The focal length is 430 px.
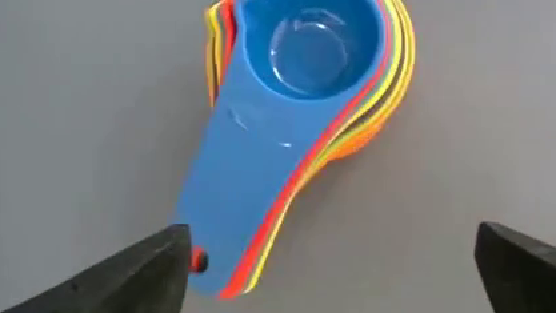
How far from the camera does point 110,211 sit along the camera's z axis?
0.249m

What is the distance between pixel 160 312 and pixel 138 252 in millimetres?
13

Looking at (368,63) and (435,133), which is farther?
(435,133)

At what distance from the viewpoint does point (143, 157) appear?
252mm

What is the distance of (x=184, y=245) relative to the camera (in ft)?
0.342

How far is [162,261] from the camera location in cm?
8.9

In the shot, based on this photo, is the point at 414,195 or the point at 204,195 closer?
the point at 204,195

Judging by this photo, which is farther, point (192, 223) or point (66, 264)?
point (66, 264)

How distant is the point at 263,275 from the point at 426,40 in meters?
0.156

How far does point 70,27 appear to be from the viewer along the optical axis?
0.911 ft

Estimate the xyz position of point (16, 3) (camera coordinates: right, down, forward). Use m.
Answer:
(-0.164, -0.096, 0.288)

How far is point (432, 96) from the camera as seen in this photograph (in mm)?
233

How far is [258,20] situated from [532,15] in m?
0.161

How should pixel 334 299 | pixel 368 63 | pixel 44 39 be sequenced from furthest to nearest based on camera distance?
1. pixel 44 39
2. pixel 334 299
3. pixel 368 63

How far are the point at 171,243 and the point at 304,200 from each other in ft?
0.465

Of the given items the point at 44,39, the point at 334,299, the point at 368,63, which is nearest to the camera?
the point at 368,63

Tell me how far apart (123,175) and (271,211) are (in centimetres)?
12.1

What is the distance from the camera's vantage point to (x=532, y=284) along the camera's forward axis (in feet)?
0.264

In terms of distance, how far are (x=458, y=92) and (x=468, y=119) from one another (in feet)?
0.052

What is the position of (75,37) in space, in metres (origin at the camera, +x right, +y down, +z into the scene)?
(-0.123, -0.072, 0.275)

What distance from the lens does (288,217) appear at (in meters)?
0.231

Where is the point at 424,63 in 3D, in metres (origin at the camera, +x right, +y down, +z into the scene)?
(0.081, -0.051, 0.237)

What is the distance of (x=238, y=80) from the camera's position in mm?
164
